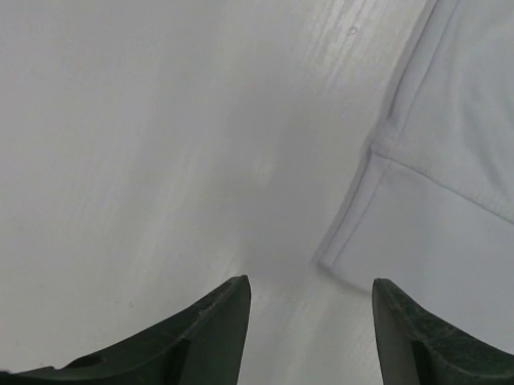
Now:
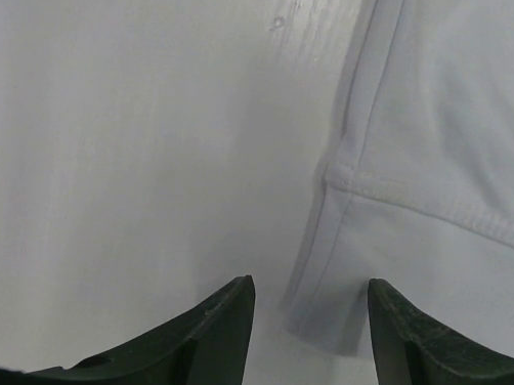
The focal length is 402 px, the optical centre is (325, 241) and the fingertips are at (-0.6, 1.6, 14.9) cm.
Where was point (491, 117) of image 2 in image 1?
[501, 117]
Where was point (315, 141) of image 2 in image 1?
[368, 119]
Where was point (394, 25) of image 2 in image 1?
[437, 42]
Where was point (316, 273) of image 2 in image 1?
[354, 220]
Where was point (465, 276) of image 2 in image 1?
[467, 240]
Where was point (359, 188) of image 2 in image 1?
[397, 157]
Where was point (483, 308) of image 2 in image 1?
[479, 269]
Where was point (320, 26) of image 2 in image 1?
[383, 37]
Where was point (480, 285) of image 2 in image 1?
[478, 248]
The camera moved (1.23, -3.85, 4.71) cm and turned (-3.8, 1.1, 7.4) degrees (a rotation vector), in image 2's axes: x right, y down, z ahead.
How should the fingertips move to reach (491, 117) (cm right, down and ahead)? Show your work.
Match in image 1: (501, 117)
Lens distortion: small
Corrected for the turn = (501, 117) rotated by (3.8, -1.1, -7.4) degrees = (477, 67)
Parallax in y = 67 - 117 = -50 px
Pixels from centre = 67 - 241 = -174 px
Depth = (focal length × move down - pixels from centre × move ahead) / parallax = (402 × (-3.85) - (-174) × 4.71) / (-50) = (-1547.7 - (-819.54)) / (-50) = -728.16 / (-50) = 14.6 cm
Right of the camera = (x - centre x) × depth / focal length = (491 - 325) × 14.6 / 402 = 6.0 cm
Down from the camera = (y - centre y) × depth / focal length = (117 - 241) × 14.6 / 402 = -4.5 cm
From the fingertips = (right, down, depth) - fingertips = (6.0, -4.5, 14.6) - (-0.6, 1.6, 14.9) = (6.6, -6.1, -0.3) cm
Between the fingers? no
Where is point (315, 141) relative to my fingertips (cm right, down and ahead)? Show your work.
Match in image 1: (368, 119)
Lens distortion: small
Corrected for the turn = (368, 119) rotated by (3.8, -1.1, -7.4) degrees = (343, 85)
Parallax in y = 85 - 141 = -56 px
Pixels from centre = 85 - 241 = -156 px
Depth = (focal length × move down - pixels from centre × move ahead) / parallax = (402 × (-3.85) - (-156) × 4.71) / (-56) = (-1547.7 - (-734.76)) / (-56) = -812.94 / (-56) = 14.5 cm
Right of the camera = (x - centre x) × depth / focal length = (315 - 325) × 14.5 / 402 = -0.4 cm
Down from the camera = (y - centre y) × depth / focal length = (141 - 241) × 14.5 / 402 = -3.6 cm
From the fingertips = (right, down, depth) - fingertips = (-0.4, -3.6, 14.5) - (-0.6, 1.6, 14.9) = (0.2, -5.2, -0.4) cm
Between the fingers? no
